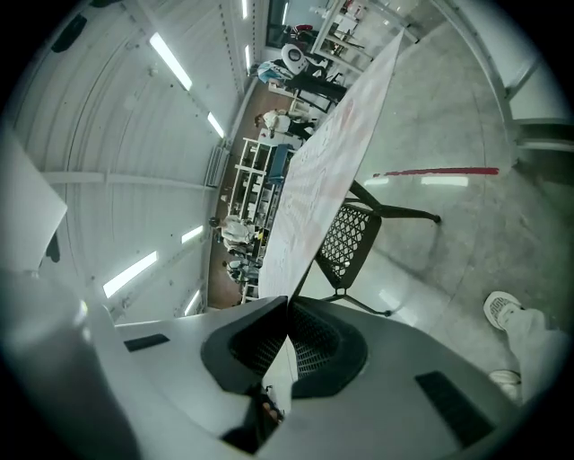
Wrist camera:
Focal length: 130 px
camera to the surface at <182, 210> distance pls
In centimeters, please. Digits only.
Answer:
330.4
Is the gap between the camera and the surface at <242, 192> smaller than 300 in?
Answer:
yes
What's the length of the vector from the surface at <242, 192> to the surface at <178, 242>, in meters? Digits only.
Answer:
2.737
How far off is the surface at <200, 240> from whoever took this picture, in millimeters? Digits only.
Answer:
4793
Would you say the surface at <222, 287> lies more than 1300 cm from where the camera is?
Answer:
no
